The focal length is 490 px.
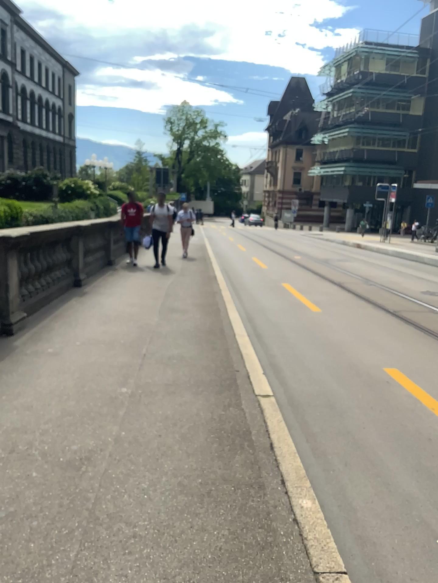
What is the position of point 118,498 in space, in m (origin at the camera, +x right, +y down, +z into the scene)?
(-0.51, 1.11, 2.54)

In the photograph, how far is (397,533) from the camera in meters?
2.56

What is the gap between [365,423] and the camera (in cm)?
391

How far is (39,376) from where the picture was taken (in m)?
4.24

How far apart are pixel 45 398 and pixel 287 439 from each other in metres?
1.85

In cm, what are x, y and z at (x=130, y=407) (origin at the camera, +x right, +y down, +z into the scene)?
(-67, 93, 371)

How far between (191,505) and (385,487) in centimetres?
125

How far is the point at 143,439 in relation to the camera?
3.21m

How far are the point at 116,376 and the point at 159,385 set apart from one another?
0.43 m

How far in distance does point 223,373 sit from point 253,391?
1.86ft

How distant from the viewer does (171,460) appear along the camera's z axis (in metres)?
2.97

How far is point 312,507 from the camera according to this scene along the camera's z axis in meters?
2.59

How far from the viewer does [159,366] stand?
4.73 metres

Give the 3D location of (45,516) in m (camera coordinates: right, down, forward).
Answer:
(-0.83, 1.11, 2.35)

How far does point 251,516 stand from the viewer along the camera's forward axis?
2465 mm

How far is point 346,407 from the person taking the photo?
168 inches

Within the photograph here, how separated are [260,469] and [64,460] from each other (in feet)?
3.81
